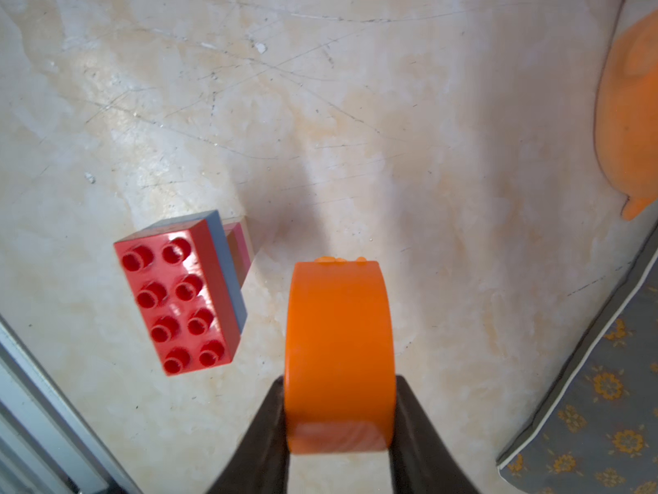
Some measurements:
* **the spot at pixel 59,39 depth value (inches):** 6.7
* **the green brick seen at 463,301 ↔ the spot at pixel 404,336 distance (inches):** Green brick not found.
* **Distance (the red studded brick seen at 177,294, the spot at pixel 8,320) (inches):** 8.0
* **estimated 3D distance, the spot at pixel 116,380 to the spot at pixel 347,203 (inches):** 9.4
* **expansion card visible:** False.
